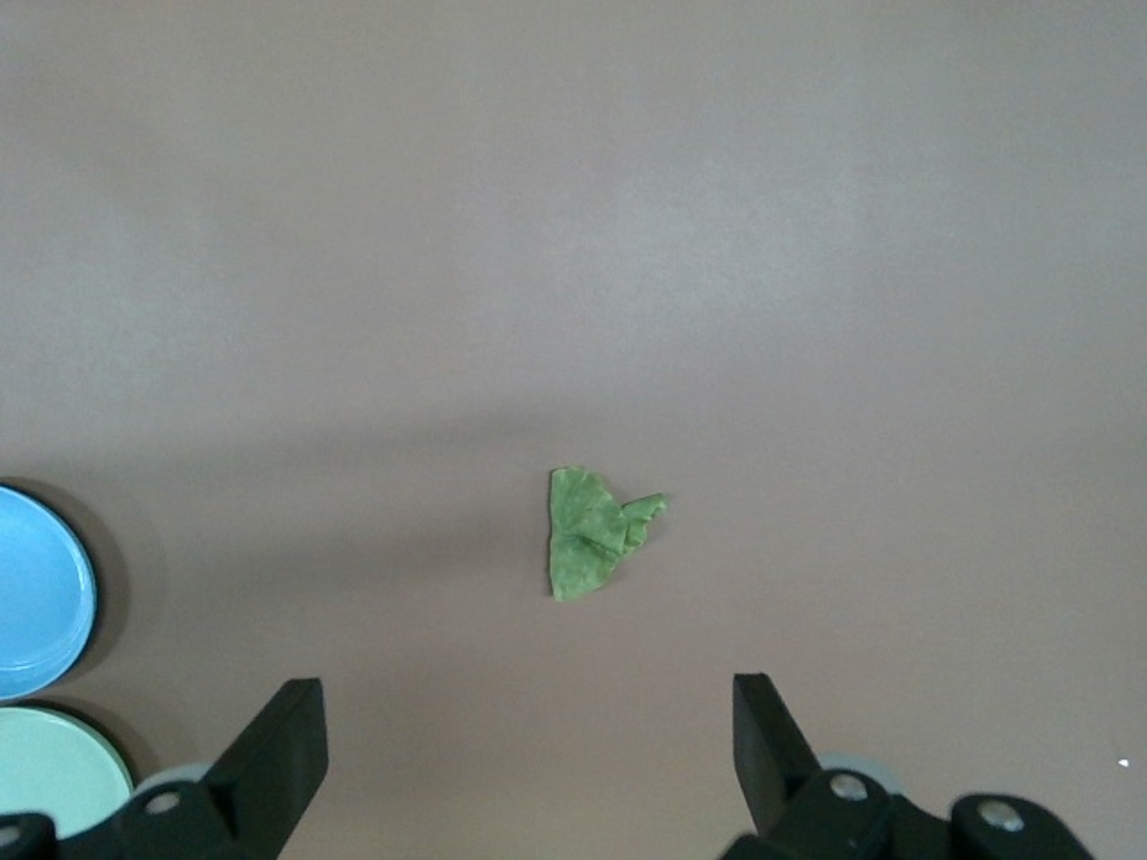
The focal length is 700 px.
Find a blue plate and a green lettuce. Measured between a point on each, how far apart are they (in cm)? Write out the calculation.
Blue plate: pixel (33, 592), depth ≈ 60.6 cm
Green lettuce: pixel (592, 531), depth ≈ 60.4 cm
Offset across the image ≈ 49.6 cm
Depth offset = 60.6 - 60.4 = 0.2 cm
Straight-line distance = √(offset across the image² + depth offset²) = √(49.6² + 0.2²) = 49.6 cm
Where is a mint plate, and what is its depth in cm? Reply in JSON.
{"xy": [49, 773], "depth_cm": 63.4}
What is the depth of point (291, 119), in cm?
56.3
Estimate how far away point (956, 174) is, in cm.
56.8
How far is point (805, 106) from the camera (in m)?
0.560
